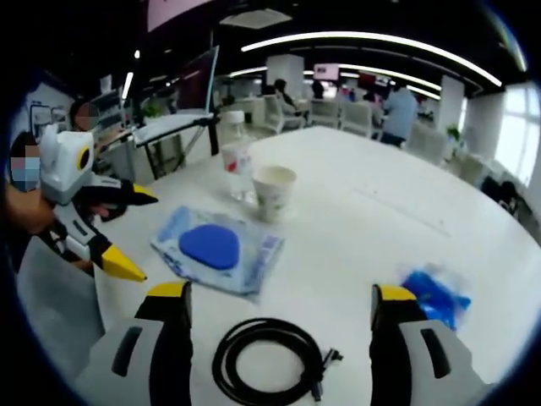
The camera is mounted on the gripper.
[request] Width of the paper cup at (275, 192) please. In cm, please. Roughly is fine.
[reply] approximately 6 centimeters
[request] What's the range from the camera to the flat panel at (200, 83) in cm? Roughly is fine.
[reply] approximately 46 centimeters
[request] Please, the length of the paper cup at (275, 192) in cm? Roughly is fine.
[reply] approximately 10 centimeters
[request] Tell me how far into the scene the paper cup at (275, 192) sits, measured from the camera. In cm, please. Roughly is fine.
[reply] approximately 27 centimeters
